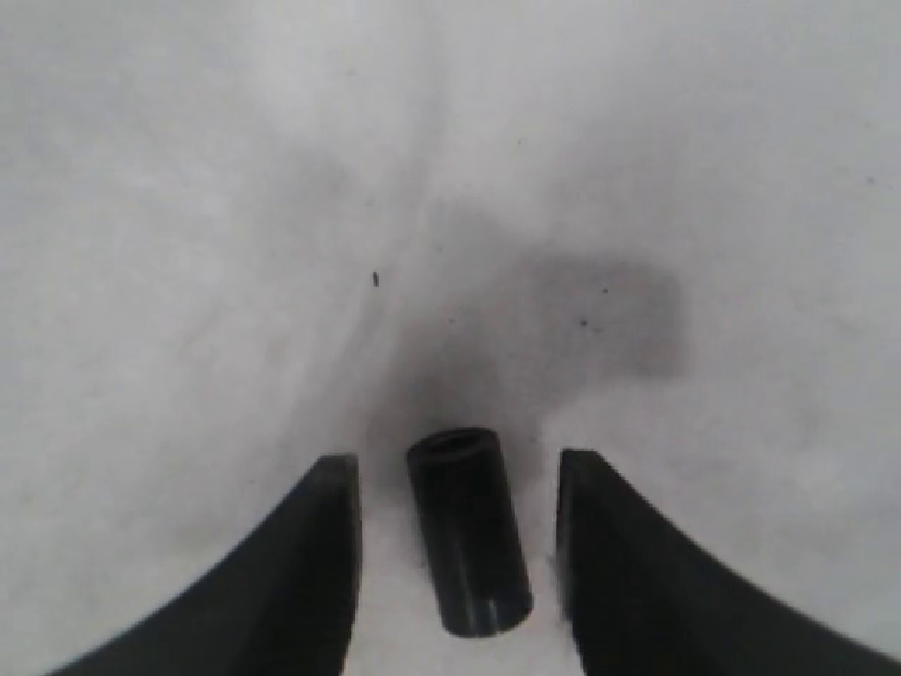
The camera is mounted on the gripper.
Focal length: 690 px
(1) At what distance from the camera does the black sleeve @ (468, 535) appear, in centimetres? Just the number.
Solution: 12.2
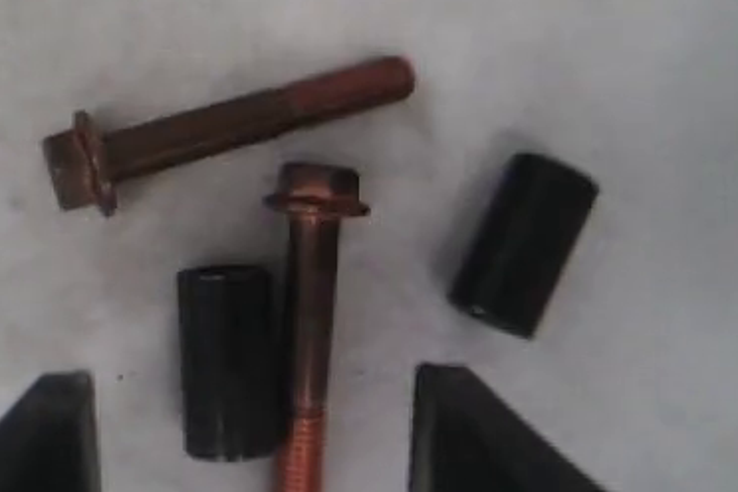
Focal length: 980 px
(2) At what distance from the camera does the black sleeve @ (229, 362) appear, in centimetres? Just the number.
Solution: 18.9
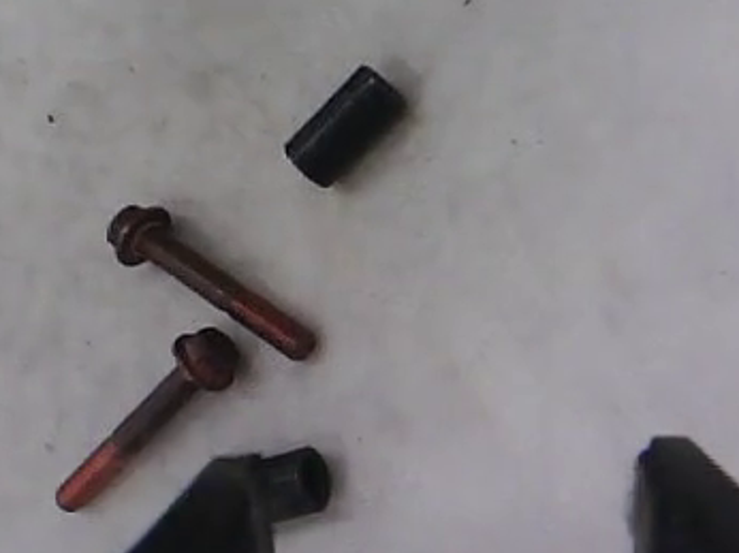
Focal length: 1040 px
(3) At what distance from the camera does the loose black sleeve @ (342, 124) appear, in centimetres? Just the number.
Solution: 28.6
